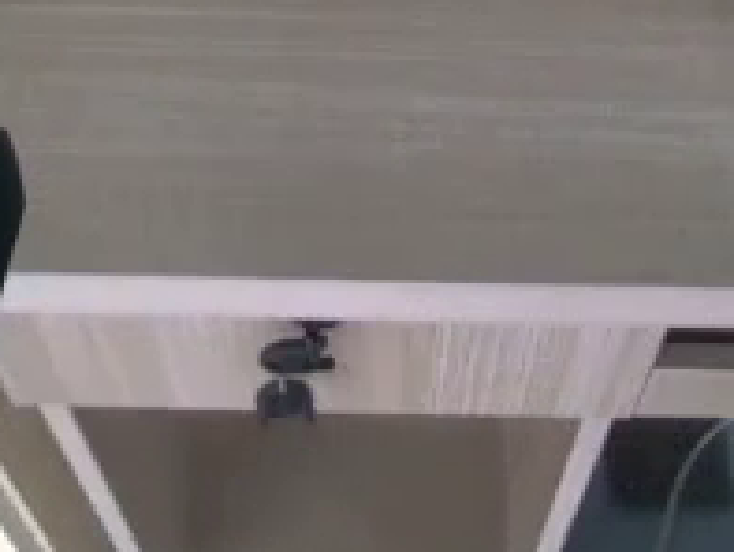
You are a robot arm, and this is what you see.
**Question:** Q: distance between the point at <441, 348> and the point at <165, 225> in cm? A rough figure will do.
**Answer:** 13

**Question:** How far is the point at <113, 9> from me, looking through this camera in cm? A rough figure will do.
**Answer:** 50

**Question:** In this picture, how far from the camera is the point at <557, 427> in cm? A rough figure will do.
**Answer:** 71

**Question:** distance camera the point at <441, 348>
[cm] A rough figure will do.
**Answer:** 50

